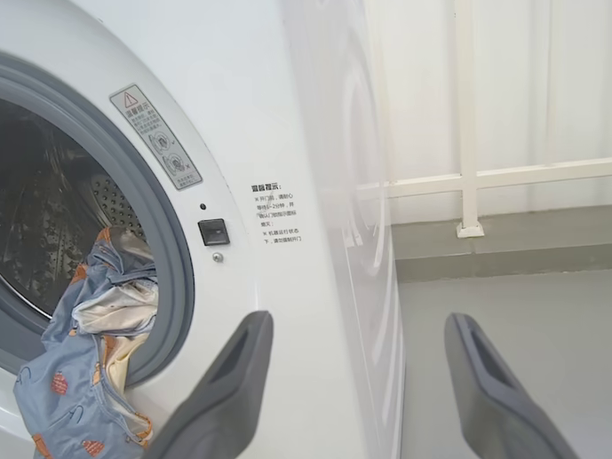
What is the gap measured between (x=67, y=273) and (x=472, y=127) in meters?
0.809

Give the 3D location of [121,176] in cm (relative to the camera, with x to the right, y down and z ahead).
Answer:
(-13.9, -4.0, 34.4)

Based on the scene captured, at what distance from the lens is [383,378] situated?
0.494 m

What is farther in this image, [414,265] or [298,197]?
[414,265]

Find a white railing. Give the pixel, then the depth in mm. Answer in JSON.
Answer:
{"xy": [576, 166], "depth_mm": 904}

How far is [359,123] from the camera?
420 mm

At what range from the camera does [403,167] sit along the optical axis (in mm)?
1016

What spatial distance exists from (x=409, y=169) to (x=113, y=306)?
0.741m

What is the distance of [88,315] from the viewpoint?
46.2 centimetres

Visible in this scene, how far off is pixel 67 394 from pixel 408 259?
740 millimetres

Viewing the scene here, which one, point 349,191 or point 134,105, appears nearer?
point 134,105

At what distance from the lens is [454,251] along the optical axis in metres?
0.982

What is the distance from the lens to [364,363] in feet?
1.262

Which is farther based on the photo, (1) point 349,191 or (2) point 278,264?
(1) point 349,191

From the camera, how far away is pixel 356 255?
37.1 cm

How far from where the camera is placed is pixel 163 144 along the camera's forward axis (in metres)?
0.326

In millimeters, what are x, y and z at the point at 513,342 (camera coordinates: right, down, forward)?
(383, 208, 758)

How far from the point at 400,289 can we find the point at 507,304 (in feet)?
0.791
